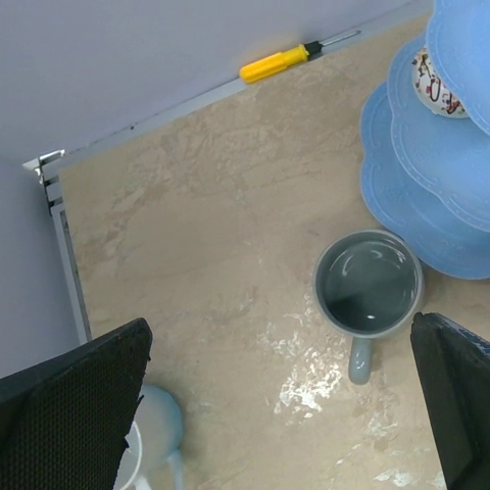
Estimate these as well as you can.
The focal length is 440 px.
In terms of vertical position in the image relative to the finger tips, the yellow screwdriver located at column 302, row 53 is further up.
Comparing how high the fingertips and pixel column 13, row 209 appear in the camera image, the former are lower.
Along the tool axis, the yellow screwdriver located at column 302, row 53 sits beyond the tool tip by 421 millimeters.
